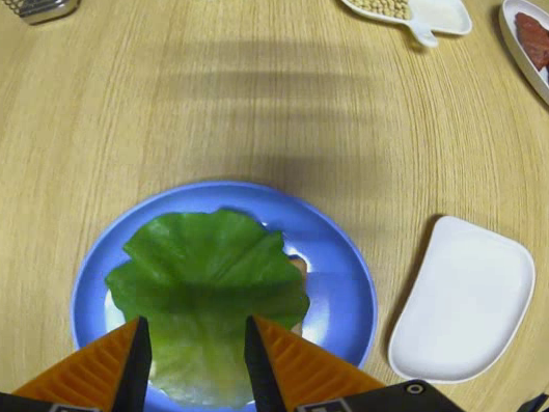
- est. distance the green lettuce leaf at 201,276 to the bare white tray at 464,297: 217 mm
- depth reading for the blue plate at 341,286: 225 mm
- the green lettuce leaf at 201,276 camera depth: 208 mm
